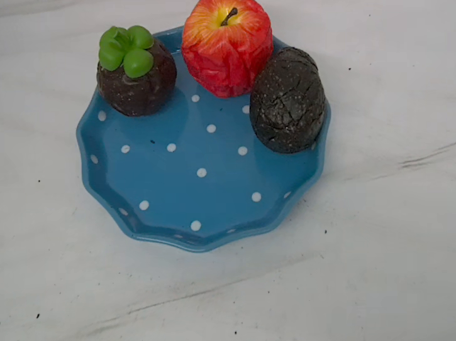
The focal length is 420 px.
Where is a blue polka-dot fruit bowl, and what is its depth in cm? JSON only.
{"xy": [197, 176], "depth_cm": 32.4}
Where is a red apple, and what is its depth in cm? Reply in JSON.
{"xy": [227, 43], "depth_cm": 30.3}
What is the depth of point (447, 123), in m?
0.343
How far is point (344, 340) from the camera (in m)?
0.272
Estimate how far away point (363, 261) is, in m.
0.295
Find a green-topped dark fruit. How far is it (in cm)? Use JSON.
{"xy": [133, 71], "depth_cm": 30.9}
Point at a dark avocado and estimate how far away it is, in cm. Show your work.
Pixel: (287, 107)
Edges: (272, 54), (300, 152)
Apparent size = sqrt((300 - 272)^2 + (152 - 54)^2) = 102 px
Physical size: about 6.9 cm
Depth = focal length * physical size / apparent size = 420 * 6.9 / 102 = 28.4 cm
